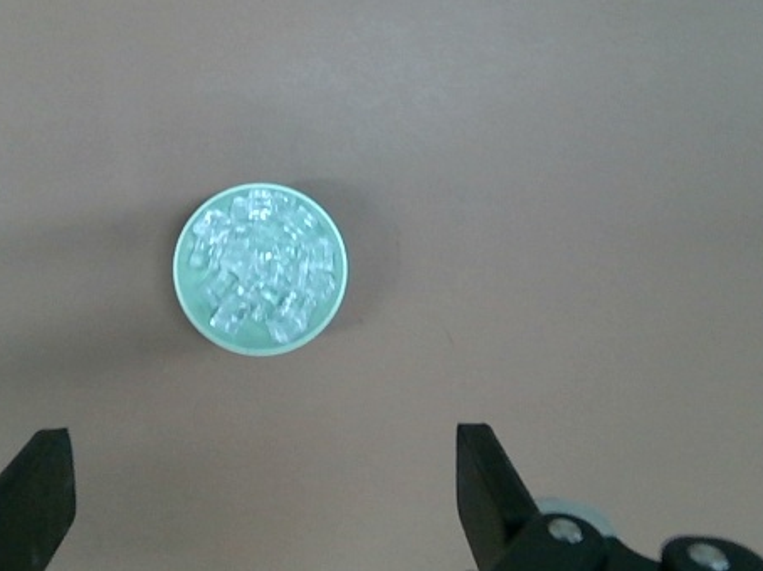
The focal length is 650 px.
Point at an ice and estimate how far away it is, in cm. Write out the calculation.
Pixel: (263, 267)
Opposite edges: (231, 202), (298, 336)
Size in pixels = √((298 - 231)² + (336 - 202)²) = 150 px
Real size ≈ 12.0 cm
Depth = focal length · real size / size in pixels = 650 · 12.0 / 150 = 52.0 cm
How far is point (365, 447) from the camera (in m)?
0.573
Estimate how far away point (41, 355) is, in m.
0.557
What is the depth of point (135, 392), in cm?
56.2
